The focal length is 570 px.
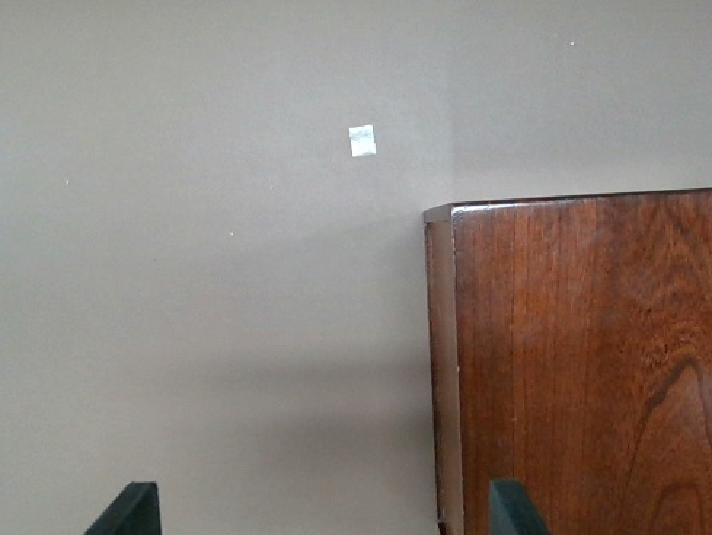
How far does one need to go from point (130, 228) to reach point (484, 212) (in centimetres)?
38.8

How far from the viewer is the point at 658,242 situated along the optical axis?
377 mm

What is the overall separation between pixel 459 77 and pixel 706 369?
1.152 ft

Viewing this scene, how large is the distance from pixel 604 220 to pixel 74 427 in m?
0.570

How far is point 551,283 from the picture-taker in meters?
0.380

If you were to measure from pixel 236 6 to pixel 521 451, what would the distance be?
1.617ft

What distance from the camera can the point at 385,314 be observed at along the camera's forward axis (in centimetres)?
59.5

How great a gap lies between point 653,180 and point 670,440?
0.298 m

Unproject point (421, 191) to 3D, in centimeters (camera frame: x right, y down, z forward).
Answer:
(6.7, -7.7, 58.5)

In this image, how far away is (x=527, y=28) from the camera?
57.3 cm

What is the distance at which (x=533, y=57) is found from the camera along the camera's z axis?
57.5 cm

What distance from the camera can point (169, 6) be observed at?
1.894 feet

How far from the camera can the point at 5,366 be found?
0.606 m

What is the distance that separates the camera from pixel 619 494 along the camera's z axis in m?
0.389

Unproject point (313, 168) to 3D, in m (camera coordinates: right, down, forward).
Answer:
(-0.044, -0.101, 0.585)

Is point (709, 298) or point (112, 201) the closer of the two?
point (709, 298)

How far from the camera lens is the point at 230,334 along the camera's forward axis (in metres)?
0.599

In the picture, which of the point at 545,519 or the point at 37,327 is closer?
the point at 545,519

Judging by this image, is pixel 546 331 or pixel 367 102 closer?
pixel 546 331

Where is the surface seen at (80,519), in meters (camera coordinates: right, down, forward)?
(-0.312, 0.286, 0.616)

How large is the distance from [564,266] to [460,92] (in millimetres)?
267
